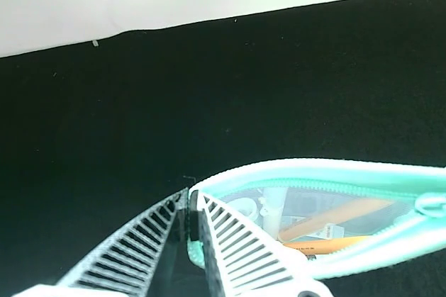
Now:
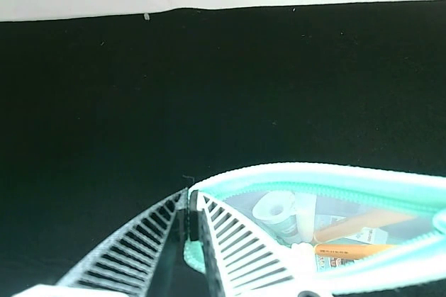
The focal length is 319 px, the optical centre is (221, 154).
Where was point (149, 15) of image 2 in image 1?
[97, 41]
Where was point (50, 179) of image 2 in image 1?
[19, 210]
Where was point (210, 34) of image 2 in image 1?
[157, 54]
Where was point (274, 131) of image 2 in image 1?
[228, 139]
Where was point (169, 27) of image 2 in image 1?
[117, 51]
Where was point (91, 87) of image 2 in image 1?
[48, 117]
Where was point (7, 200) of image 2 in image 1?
out of view
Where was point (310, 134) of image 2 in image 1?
[262, 138]
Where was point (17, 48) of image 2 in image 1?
out of view
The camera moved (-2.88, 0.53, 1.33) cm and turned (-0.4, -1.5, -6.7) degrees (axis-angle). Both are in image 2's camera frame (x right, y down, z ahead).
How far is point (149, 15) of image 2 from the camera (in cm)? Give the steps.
Same point in image 1: (97, 41)
Lens distortion: small
Without the rotation = (97, 41) rotated by (0.4, 1.5, 6.7) degrees = (120, 26)
Shift in x = 120 - 149 = -29 px
Pixels from centre = 120 - 221 = -101 px
Depth = (focal length × move right - pixels from centre × move ahead) / shift = (319 × (-2.88) - (-101) × 1.33) / (-29) = (-918.72 - (-134.33)) / (-29) = -784.39 / (-29) = 27.0 cm
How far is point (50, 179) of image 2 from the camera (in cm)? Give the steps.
Same point in image 1: (19, 210)
Lens distortion: small
Without the rotation = (19, 210) rotated by (0.4, 1.5, 6.7) degrees = (26, 184)
Shift in x = 26 - 50 = -24 px
Pixels from centre = 26 - 221 = -195 px
Depth = (focal length × move right - pixels from centre × move ahead) / shift = (319 × (-2.88) - (-195) × 1.33) / (-24) = (-918.72 - (-259.35)) / (-24) = -659.37 / (-24) = 27.5 cm
